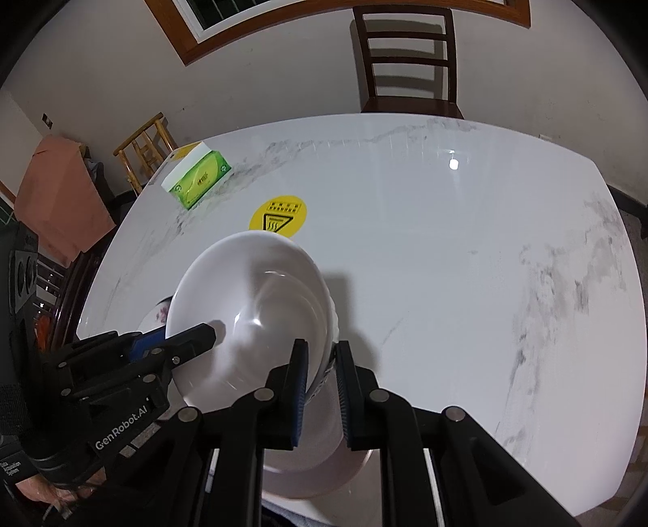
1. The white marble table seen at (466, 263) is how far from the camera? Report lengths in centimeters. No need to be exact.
27 centimeters.
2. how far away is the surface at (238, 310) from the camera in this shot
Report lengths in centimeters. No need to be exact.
17 centimeters.
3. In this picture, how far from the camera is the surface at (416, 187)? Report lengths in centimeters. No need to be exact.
34 centimeters.
